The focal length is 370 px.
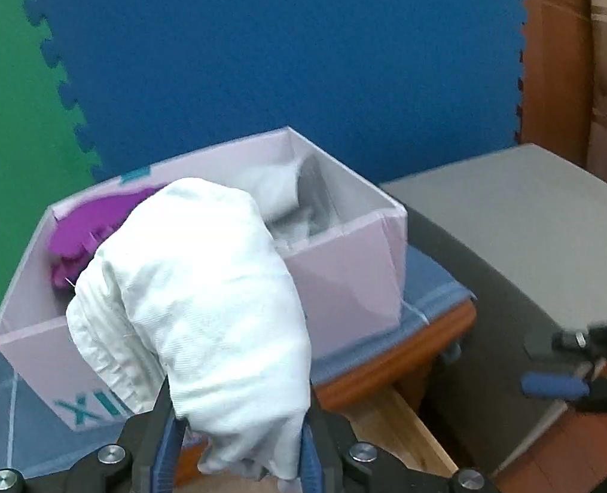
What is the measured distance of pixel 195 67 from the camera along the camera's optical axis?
0.48 meters

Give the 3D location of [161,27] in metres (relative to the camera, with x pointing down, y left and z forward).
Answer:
(-0.314, 0.180, 0.422)

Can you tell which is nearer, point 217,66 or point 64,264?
point 64,264

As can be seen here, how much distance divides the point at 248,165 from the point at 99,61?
0.28m

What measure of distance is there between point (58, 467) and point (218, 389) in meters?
0.24

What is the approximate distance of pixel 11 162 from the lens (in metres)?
0.42

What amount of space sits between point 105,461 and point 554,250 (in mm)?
510

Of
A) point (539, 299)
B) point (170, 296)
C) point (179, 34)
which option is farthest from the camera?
point (179, 34)

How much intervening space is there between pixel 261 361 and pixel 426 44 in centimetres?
71.7

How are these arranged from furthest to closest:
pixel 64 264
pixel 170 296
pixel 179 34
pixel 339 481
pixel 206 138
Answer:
pixel 206 138 → pixel 179 34 → pixel 64 264 → pixel 170 296 → pixel 339 481

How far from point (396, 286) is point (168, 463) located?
21.9 cm

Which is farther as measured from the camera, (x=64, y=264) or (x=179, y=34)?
(x=179, y=34)

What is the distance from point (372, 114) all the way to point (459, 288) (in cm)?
42.3

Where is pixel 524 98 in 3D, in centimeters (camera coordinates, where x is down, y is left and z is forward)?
(-39.7, -59.3, 78.8)

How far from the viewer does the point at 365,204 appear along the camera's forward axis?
0.920ft

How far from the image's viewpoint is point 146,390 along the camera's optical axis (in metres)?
0.11

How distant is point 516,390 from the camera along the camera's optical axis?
387mm

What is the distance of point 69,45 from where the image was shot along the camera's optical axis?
375 millimetres

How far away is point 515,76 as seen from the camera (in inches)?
28.99

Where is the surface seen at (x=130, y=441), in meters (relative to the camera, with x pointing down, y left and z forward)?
(0.046, 0.039, 0.070)

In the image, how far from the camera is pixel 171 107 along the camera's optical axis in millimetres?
496

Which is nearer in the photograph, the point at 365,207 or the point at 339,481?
the point at 339,481

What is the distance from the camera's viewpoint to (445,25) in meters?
0.60
